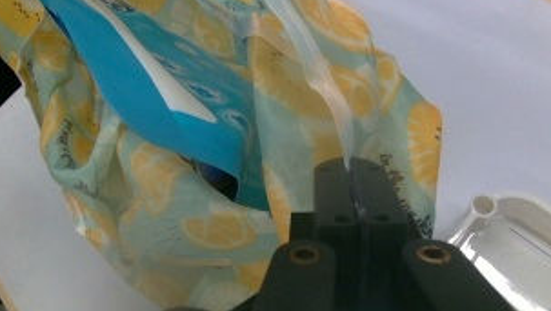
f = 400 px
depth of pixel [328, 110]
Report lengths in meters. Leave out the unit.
0.124

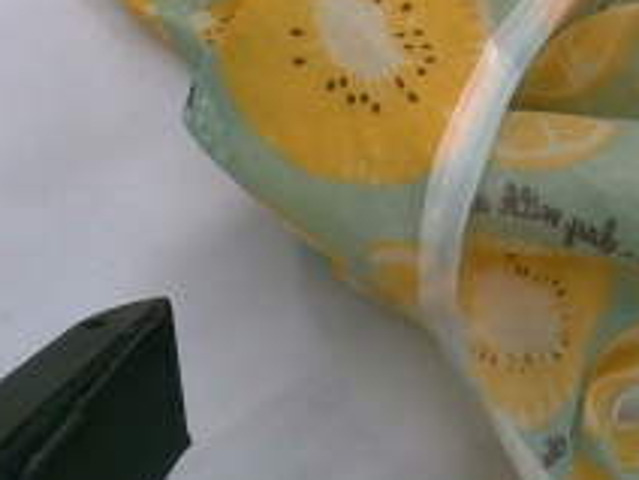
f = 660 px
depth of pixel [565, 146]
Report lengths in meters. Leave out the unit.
0.112

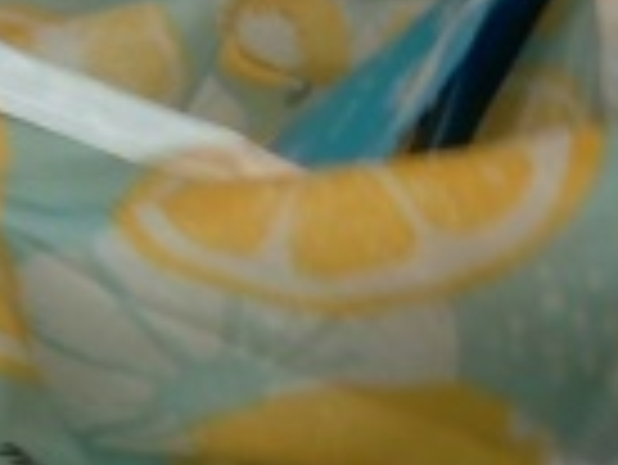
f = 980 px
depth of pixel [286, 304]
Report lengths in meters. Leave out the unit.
0.096

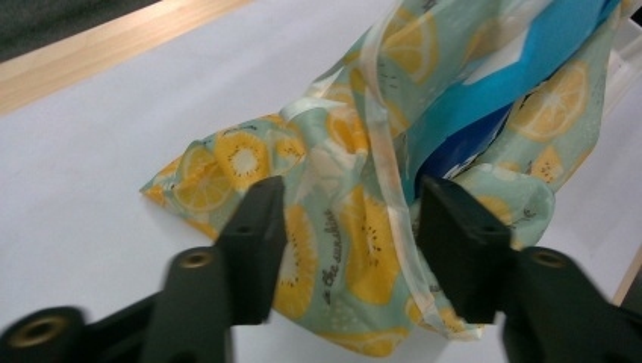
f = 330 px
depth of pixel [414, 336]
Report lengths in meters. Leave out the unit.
0.279

